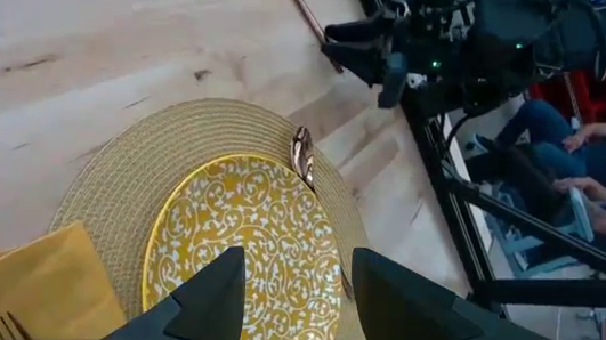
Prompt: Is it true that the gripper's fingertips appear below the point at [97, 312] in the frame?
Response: no

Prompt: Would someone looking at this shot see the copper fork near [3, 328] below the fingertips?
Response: yes

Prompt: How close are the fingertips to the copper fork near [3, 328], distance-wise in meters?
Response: 0.182

